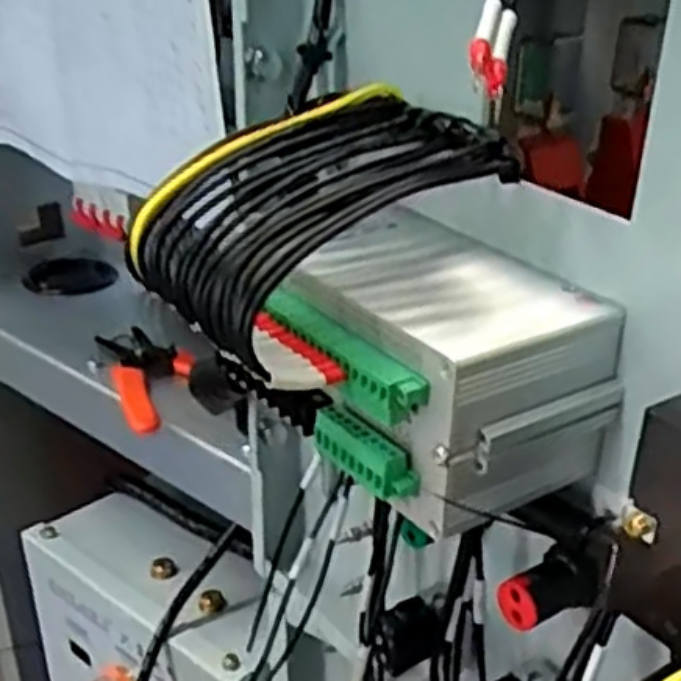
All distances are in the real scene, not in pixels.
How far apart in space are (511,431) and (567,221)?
84 millimetres

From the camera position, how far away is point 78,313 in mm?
831

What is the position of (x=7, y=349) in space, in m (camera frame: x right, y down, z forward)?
(-0.257, 0.009, 0.779)

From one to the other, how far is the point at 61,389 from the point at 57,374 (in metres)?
0.02

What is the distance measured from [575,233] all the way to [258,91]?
190mm

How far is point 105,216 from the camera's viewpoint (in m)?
0.78

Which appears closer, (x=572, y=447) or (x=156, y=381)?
(x=572, y=447)

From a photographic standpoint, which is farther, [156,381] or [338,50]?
[156,381]

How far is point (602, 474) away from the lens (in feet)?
1.15

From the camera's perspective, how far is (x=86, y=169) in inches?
25.32

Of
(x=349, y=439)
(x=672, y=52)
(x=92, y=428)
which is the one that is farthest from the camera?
(x=92, y=428)

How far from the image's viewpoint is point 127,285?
2.850ft

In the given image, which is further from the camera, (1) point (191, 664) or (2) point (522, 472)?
(1) point (191, 664)

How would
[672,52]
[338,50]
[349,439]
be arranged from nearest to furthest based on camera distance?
[672,52] < [349,439] < [338,50]

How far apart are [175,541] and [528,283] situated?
527mm

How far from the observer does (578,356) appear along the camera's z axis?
31.6 centimetres

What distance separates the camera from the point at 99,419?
79.0 cm

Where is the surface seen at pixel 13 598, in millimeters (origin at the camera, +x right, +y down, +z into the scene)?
(-306, 245, 918)

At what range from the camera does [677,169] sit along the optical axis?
0.30 m

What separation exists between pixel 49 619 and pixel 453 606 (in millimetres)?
555

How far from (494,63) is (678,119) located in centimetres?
7.3

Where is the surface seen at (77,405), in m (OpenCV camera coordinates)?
(-0.206, 0.053, 0.783)

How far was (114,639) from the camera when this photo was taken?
771 mm
